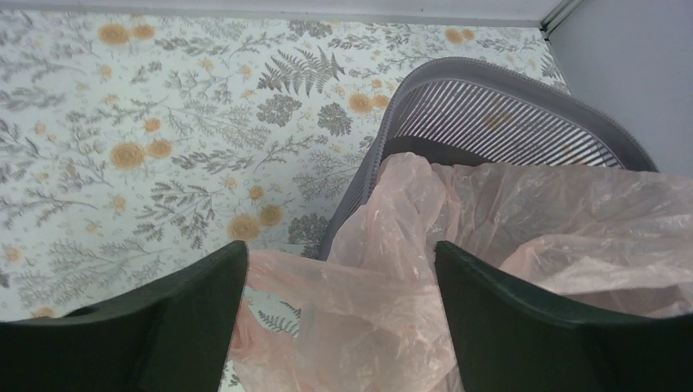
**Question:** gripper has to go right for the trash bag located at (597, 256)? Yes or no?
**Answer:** yes

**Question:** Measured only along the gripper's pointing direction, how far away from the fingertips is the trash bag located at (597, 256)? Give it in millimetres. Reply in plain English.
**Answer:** The axial distance from the jaws to the trash bag located at (597, 256) is 32 millimetres.

